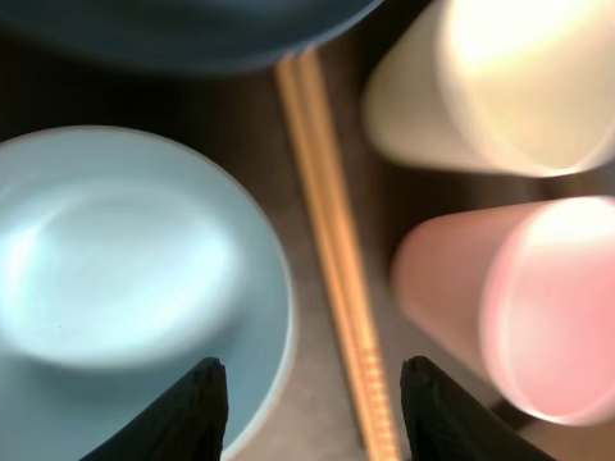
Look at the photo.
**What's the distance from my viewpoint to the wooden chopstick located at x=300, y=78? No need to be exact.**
18 centimetres

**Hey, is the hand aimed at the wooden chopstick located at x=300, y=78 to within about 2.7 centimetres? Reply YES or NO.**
NO

